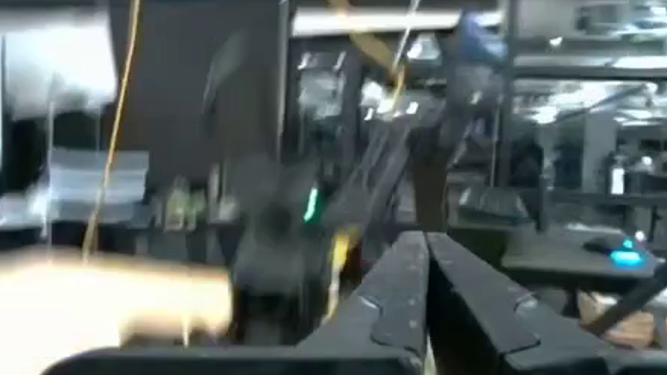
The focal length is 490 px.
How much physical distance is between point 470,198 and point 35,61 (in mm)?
3613

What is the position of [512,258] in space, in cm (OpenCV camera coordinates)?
(40.9, 16.2, 109.9)

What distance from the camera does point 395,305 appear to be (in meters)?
0.072

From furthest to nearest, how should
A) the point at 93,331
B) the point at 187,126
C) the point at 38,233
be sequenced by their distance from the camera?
the point at 187,126 > the point at 38,233 > the point at 93,331

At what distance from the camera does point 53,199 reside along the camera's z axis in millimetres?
2718

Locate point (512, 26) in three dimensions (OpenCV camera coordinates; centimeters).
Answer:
(115.9, -104.2, 307.4)

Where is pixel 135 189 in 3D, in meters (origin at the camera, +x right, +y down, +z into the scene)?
(-1.111, 0.007, 2.851)

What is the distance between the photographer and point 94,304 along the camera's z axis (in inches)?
44.88

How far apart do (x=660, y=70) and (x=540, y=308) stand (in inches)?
137.87

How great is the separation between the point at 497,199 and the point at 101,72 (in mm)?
3262

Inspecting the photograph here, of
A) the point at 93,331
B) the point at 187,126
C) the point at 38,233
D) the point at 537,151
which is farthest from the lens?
the point at 187,126

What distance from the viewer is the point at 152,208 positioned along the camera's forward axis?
2.866 m

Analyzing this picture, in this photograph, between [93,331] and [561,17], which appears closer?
[93,331]

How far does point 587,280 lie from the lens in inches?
39.60

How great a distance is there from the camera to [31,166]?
3.629m

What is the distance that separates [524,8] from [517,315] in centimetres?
342.5

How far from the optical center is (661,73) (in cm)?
286.3

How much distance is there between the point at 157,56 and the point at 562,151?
2.817 meters

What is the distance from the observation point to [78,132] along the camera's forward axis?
3.620 metres

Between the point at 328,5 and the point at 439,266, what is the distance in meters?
3.541

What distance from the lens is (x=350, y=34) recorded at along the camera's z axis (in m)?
3.356

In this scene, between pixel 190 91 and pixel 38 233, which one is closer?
pixel 38 233

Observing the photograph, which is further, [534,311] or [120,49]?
[120,49]
